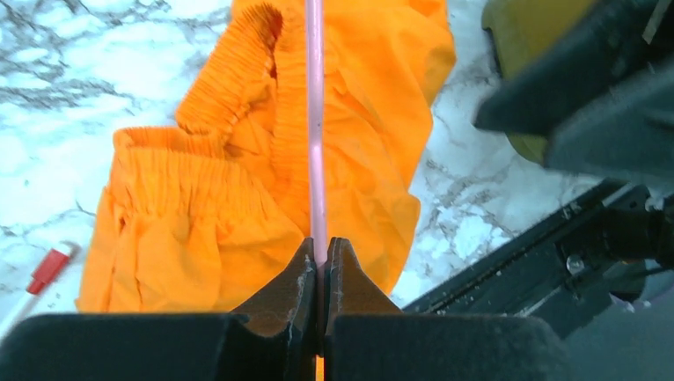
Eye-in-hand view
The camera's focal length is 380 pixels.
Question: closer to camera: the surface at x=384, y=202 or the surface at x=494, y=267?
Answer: surface at x=384, y=202

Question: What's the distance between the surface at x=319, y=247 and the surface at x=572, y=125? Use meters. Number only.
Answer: 0.094

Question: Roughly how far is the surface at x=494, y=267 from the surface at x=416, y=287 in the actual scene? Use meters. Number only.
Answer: 0.107

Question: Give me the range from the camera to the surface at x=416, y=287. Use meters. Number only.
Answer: 0.400

